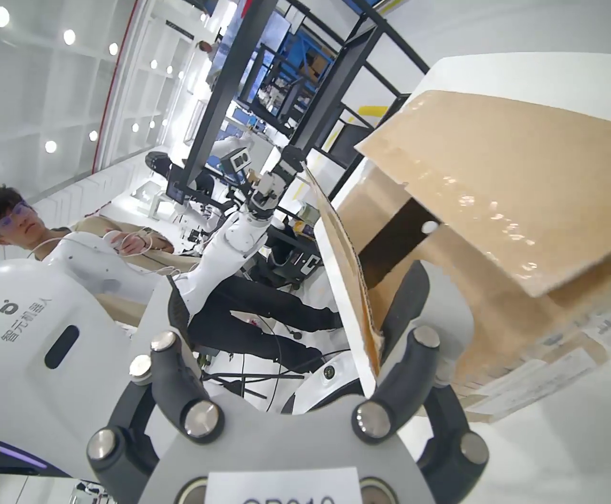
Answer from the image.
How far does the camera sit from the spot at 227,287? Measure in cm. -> 102.9
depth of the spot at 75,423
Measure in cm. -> 29.3
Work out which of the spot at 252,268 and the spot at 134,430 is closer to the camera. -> spot at 134,430
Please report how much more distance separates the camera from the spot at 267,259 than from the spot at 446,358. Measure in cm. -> 172.9
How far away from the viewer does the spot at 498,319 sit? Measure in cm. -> 14.2
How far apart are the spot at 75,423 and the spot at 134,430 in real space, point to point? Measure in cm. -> 37.9
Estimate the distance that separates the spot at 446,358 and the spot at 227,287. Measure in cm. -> 102.9
